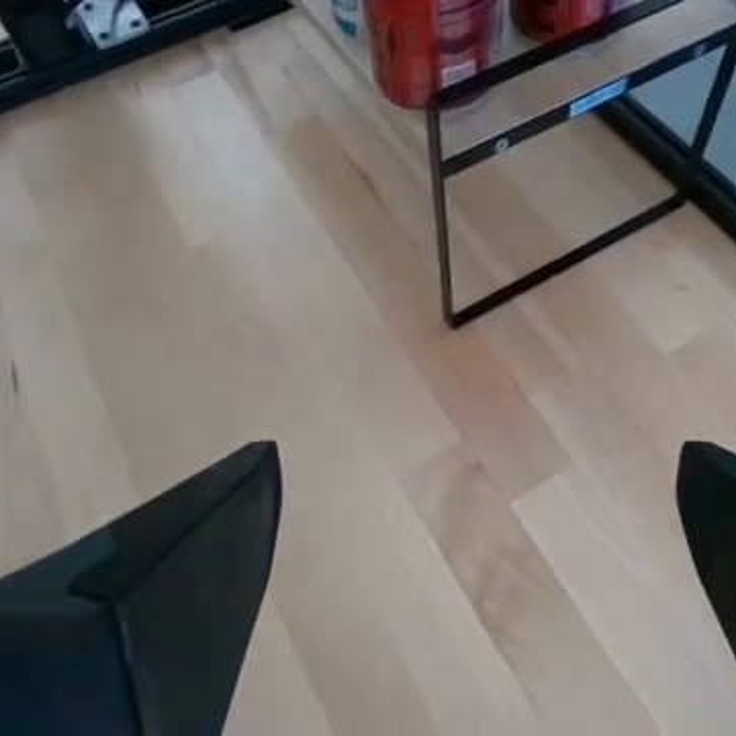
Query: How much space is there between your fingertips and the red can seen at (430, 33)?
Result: 25.0 cm
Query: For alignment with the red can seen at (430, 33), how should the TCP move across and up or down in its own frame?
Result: left 0.9 cm / up 9.2 cm
